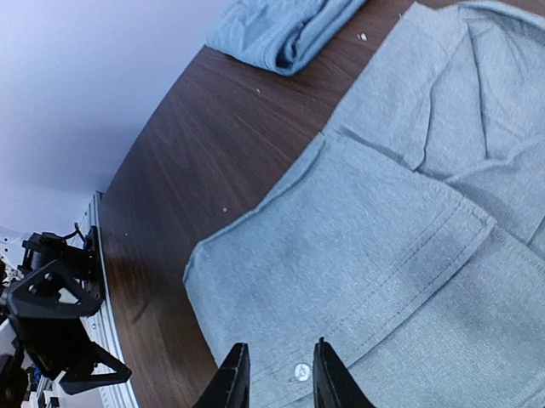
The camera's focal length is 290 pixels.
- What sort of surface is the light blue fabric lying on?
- It is lying on a dark brown surface that looks like a wooden tabletop.
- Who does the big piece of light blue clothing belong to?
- I can't tell from the photo who owns it.
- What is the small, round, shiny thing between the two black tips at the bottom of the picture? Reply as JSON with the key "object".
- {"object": "button"}
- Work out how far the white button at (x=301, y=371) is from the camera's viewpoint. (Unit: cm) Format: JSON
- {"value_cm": 16.1}
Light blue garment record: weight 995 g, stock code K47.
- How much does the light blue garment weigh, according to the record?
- 995 g
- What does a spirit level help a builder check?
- It helps check whether a surface is perfectly horizontal or vertical.
